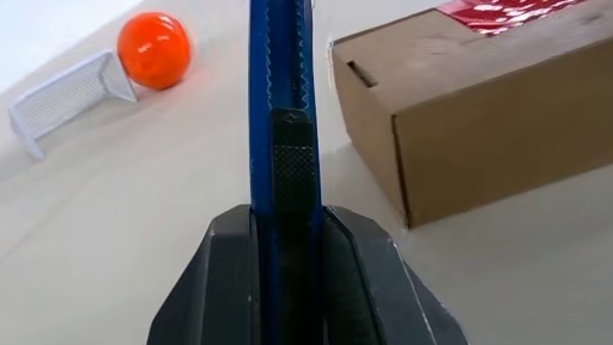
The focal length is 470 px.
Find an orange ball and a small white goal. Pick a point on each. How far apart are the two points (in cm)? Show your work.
Orange ball: pixel (155, 49), depth ≈ 42.4 cm
Small white goal: pixel (65, 102), depth ≈ 42.9 cm
Offset across the image ≈ 9.5 cm
Depth offset = 42.9 - 42.4 = 0.5 cm
Distance = √(offset across the image² + depth offset²) = √(9.5² + 0.5²) = 9.5 cm
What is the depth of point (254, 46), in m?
0.10
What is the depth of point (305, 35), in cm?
10.5
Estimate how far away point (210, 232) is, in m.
0.08
